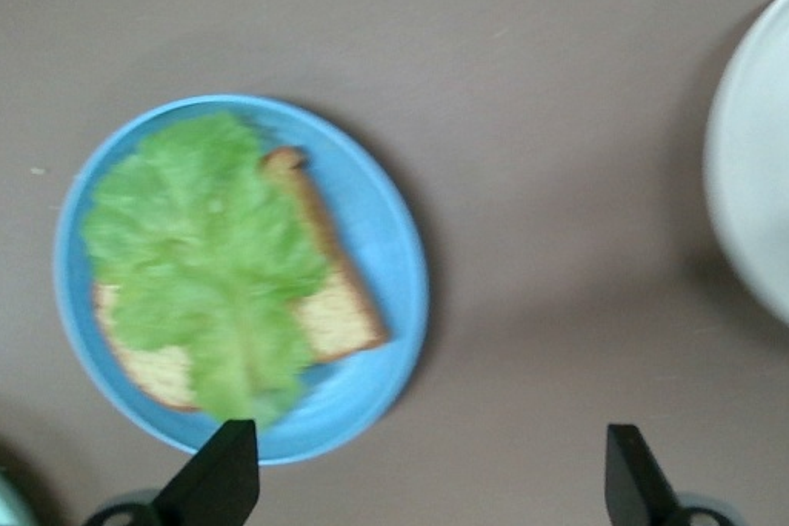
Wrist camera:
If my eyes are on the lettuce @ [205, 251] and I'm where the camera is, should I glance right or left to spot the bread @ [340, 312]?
right

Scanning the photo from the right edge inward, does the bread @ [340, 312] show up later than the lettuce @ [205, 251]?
no

